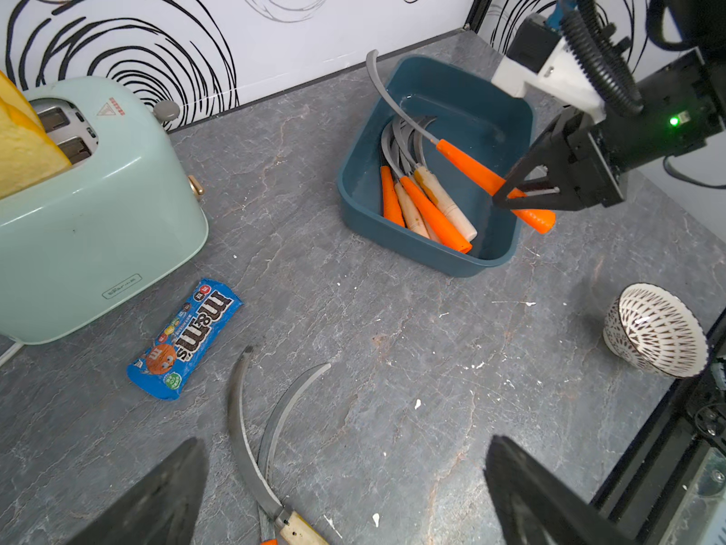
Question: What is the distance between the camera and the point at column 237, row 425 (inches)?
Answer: About 12.4 inches from the camera.

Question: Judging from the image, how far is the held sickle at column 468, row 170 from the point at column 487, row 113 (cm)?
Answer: Just about 30.1 centimeters.

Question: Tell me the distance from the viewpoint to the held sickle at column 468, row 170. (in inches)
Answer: 13.5 inches, roughly.

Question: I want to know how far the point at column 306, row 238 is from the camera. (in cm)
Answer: Approximately 43.0 centimeters.

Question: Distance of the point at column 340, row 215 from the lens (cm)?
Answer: It's about 45.6 centimeters away.

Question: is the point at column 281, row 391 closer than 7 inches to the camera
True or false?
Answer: false

